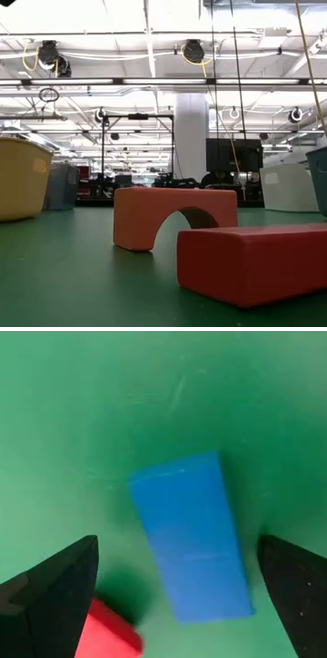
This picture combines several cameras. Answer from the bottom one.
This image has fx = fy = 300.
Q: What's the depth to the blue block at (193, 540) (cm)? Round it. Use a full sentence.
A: The camera is separated from the blue block at (193, 540) by 10 centimeters.
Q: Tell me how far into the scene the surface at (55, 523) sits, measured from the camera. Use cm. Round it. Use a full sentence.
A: In camera coordinates, the surface at (55, 523) has a depth of 14 centimeters.
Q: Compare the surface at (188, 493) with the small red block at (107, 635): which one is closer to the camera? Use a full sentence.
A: Depth-wise, of the surface at (188, 493) and the small red block at (107, 635), the nearer is the surface at (188, 493).
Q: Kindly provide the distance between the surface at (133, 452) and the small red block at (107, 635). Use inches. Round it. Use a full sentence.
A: The Euclidean distance from the surface at (133, 452) to the small red block at (107, 635) measures 3 inches.
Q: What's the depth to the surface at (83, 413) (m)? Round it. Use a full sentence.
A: The distance between the lens and the surface at (83, 413) is 0.11 meters.
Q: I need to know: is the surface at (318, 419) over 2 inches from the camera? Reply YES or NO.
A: YES
